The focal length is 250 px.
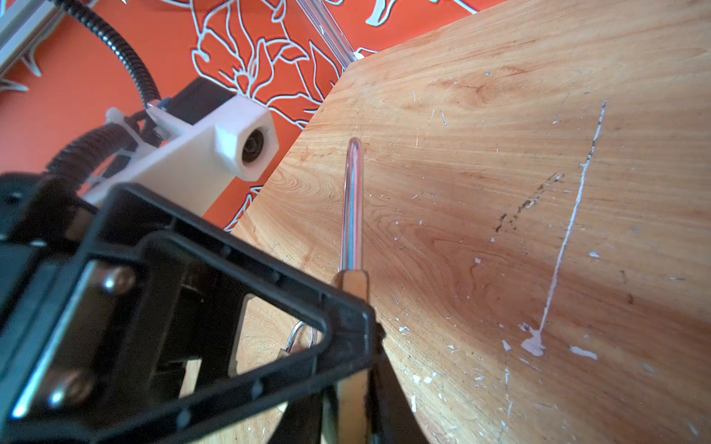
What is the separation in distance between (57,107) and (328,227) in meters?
0.52

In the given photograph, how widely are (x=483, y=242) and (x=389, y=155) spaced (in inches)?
6.84

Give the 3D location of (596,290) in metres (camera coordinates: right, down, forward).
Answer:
(0.138, 0.040, 0.137)

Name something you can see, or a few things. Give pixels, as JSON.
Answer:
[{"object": "padlock", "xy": [298, 342]}]

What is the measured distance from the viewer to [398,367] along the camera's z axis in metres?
0.18

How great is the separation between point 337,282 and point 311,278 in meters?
0.01

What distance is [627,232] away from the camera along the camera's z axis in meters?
0.14

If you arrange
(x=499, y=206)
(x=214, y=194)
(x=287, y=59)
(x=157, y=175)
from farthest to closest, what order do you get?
(x=287, y=59), (x=499, y=206), (x=214, y=194), (x=157, y=175)

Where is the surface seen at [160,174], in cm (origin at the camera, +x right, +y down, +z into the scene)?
(-7.8, -1.5, 10.5)

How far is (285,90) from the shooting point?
625 millimetres

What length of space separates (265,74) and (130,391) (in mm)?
652

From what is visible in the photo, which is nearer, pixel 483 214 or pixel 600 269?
pixel 600 269

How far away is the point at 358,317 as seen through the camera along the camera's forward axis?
0.07 m

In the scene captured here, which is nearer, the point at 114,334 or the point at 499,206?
the point at 114,334

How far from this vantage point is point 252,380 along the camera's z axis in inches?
2.42

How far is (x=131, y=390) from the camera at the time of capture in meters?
0.06

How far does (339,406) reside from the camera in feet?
0.21

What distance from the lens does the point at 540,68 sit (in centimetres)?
24.1
